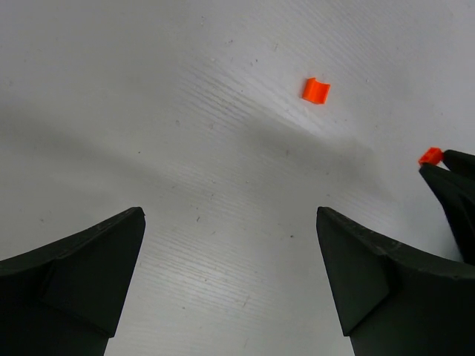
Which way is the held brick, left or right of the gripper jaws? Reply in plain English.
Right, no doubt.
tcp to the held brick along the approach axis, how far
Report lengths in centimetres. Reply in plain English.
Still 6.8 centimeters.
